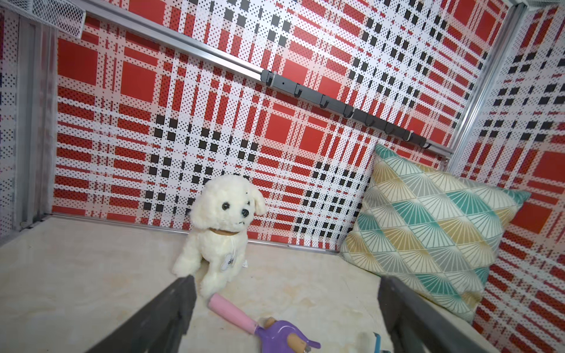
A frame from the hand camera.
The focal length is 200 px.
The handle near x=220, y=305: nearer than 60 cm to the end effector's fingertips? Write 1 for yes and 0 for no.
1
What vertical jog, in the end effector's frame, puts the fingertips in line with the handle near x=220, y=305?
down by 27.9 cm
